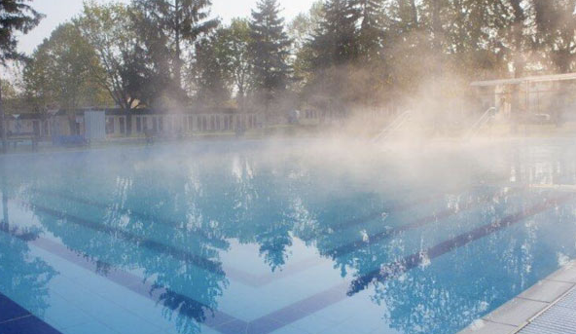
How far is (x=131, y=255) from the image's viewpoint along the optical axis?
6371 mm

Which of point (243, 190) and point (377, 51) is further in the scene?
point (377, 51)

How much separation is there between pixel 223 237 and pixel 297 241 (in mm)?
1128

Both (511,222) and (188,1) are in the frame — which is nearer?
(511,222)

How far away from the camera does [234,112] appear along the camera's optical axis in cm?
4648

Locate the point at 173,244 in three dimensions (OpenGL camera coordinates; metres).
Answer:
(-1.62, -1.10, -6.96)

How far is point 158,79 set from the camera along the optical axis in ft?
108

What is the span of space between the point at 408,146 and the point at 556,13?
11744 mm

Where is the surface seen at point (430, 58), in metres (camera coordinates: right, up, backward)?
(7.16, 5.45, -25.14)

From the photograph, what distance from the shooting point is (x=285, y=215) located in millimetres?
8840

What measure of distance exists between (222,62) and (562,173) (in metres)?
35.2

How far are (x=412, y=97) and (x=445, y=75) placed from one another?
3.04 meters

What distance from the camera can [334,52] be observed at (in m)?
33.0

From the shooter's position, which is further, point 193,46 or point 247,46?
point 247,46

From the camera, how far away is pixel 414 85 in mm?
26412

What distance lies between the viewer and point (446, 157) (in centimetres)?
1774

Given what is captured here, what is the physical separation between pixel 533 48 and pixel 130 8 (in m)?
26.6

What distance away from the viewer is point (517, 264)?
225 inches

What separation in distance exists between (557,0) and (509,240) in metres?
24.9

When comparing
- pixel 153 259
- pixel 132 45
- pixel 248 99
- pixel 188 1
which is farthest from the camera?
pixel 248 99

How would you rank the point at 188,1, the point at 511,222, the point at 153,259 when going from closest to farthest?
the point at 153,259
the point at 511,222
the point at 188,1

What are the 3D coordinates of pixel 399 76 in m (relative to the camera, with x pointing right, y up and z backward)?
(5.98, 4.88, -26.82)

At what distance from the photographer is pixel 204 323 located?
4209 mm
